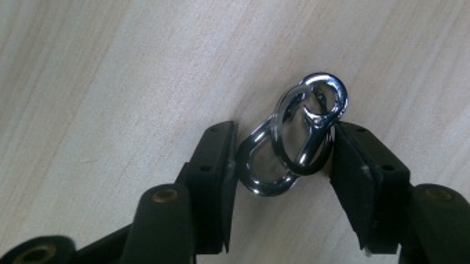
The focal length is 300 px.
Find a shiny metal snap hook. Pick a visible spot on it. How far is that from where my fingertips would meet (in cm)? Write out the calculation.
Where the fingertips would meet: at (283, 143), depth ~ 11.2 cm
Shiny metal snap hook: at (317, 121), depth ~ 9.1 cm
Forward = object depth - fingertip depth = 9.1 - 11.2 = -2.1 cm
Right of the fingertips ~ 0.8 cm
Down from the fingertips ~ -0.8 cm
Straight-line distance = sqrt(forward**2 + right**2 + down**2) = sqrt((-2.1)**2 + 0.8**2 + (-0.8)**2) = 2.4 cm
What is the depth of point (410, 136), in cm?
11.1
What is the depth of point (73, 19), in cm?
10.5
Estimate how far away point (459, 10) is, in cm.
10.7
